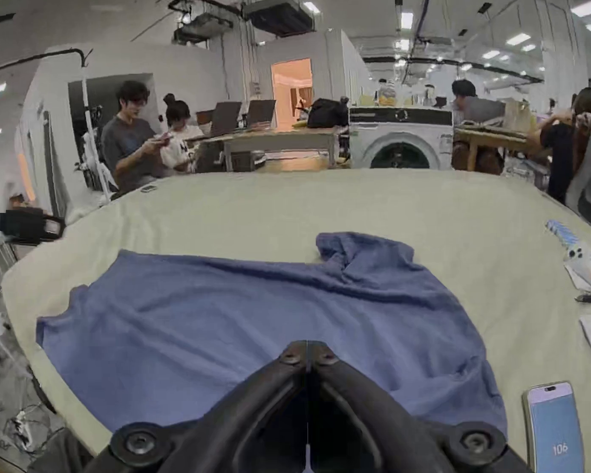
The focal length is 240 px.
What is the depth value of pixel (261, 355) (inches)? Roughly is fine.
9 inches.
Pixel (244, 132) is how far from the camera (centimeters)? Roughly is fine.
138 centimeters.
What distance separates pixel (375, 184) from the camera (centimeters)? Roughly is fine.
73 centimeters.
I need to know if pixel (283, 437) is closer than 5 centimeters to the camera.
No.
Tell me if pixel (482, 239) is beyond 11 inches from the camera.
Yes.
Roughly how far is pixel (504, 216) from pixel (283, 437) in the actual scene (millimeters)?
657 millimeters.
